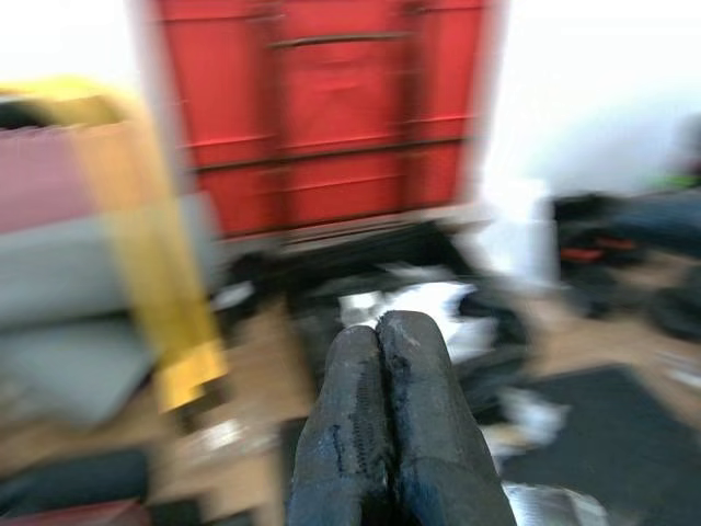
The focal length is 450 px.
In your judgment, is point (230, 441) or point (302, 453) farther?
point (230, 441)

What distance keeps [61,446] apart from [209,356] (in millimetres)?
344

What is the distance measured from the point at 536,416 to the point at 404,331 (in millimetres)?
968

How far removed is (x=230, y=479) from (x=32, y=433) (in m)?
0.472

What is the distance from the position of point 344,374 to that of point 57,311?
3.301 ft

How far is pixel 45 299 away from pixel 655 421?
4.271ft

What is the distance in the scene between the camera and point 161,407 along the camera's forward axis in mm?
1014

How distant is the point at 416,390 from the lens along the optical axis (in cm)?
7.1

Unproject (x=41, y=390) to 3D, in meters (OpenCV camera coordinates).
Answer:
(-0.634, 0.255, 0.886)

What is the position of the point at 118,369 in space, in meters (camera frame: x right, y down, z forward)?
(-0.512, 0.228, 0.950)

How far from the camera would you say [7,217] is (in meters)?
1.002

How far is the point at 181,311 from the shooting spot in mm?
1026

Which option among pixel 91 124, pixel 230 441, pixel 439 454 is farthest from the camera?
pixel 230 441

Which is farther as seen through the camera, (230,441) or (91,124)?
(230,441)

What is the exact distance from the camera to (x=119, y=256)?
36.11 inches

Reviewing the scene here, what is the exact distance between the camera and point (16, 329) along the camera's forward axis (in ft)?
2.847

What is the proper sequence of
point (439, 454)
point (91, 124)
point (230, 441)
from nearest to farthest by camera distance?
1. point (439, 454)
2. point (91, 124)
3. point (230, 441)

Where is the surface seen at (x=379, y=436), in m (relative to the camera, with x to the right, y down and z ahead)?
(0.003, 0.026, 0.066)

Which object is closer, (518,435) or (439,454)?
(439,454)

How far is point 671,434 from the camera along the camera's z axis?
956mm

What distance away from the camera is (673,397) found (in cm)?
102.7

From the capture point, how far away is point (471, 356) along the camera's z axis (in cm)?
90.1

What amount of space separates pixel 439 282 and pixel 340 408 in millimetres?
958
